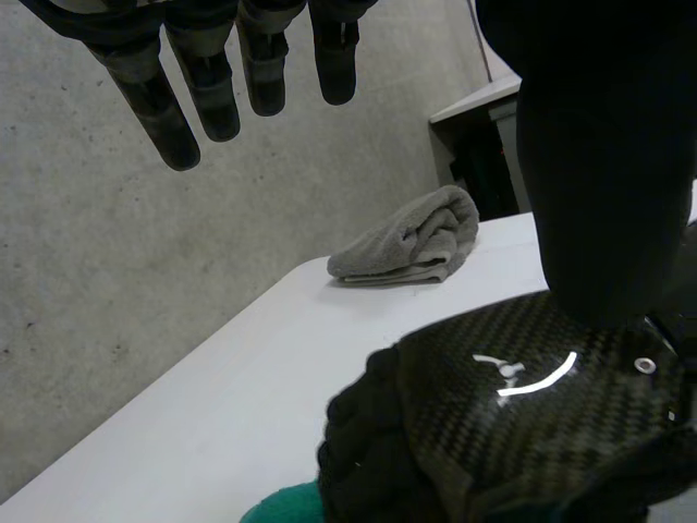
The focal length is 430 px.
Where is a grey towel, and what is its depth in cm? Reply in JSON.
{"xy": [410, 250], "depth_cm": 57.5}
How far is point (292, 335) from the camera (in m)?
0.61
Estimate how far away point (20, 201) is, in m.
0.56
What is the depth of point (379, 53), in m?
1.43
